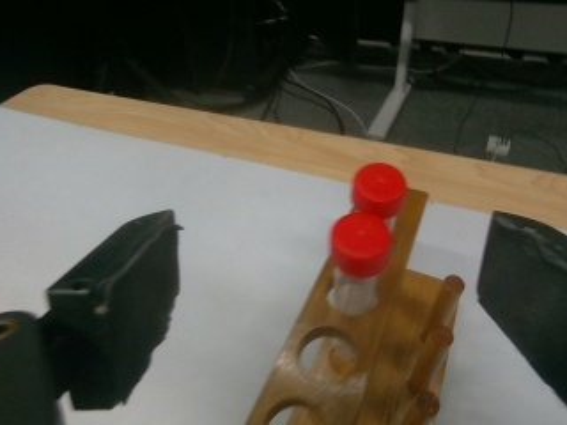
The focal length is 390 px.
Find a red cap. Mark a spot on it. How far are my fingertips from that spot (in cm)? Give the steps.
Where the fingertips would meet: at (320, 234), depth ≈ 11.2 cm
Red cap: at (362, 236), depth ≈ 12.9 cm
Ahead = object depth − fingertip depth = 12.9 − 11.2 = 1.7 cm
Right of the fingertips ≈ 1.5 cm
Down from the fingertips ≈ 0.2 cm
Total distance = √(ahead² + right² + down²) = √(1.7² + 1.5² + 0.2²) = 2.3 cm
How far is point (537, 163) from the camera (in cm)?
132.3
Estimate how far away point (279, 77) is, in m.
1.826
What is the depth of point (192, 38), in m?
1.453
